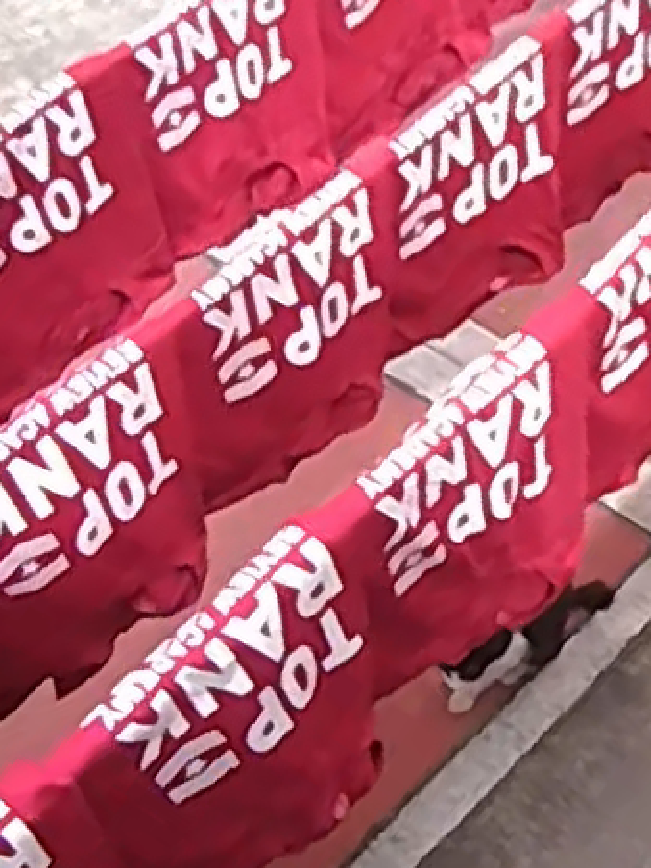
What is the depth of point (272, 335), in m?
1.297
